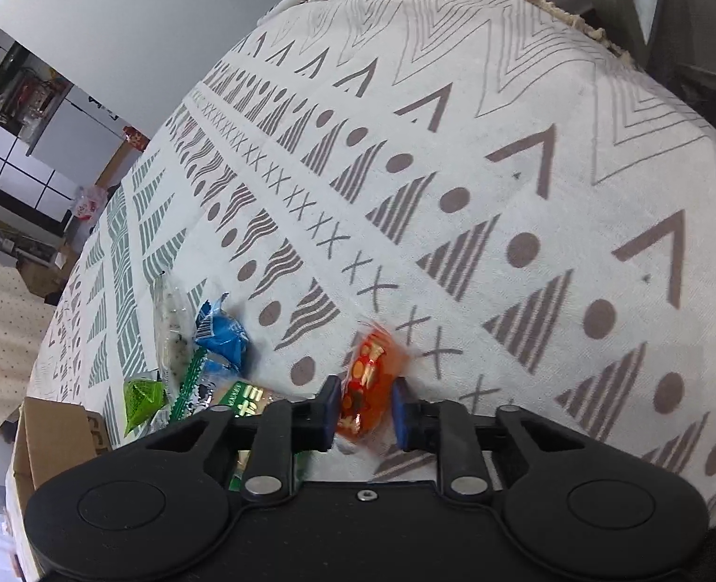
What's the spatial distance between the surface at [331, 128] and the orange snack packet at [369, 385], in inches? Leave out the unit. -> 7.5
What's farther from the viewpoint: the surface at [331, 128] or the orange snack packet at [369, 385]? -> surface at [331, 128]
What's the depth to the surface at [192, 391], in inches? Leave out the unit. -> 6.6
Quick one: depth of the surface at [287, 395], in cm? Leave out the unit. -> 17.7
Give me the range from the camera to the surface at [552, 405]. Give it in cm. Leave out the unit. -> 12.1
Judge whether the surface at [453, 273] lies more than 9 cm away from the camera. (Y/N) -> Y.
